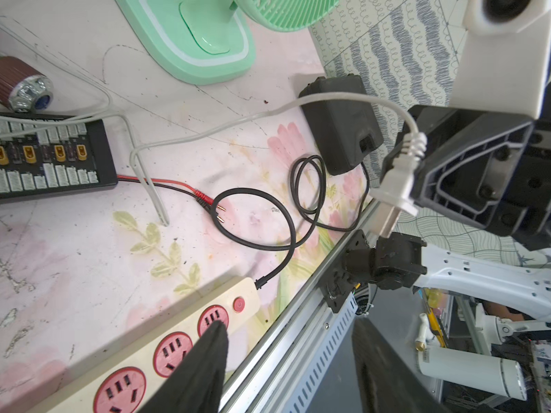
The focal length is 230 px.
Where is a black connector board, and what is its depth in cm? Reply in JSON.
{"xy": [57, 161], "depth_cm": 20.9}
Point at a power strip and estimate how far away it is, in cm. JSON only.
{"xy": [112, 389], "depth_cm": 19.5}
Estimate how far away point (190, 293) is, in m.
0.280
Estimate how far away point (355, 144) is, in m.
0.515
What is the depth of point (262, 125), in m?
0.421
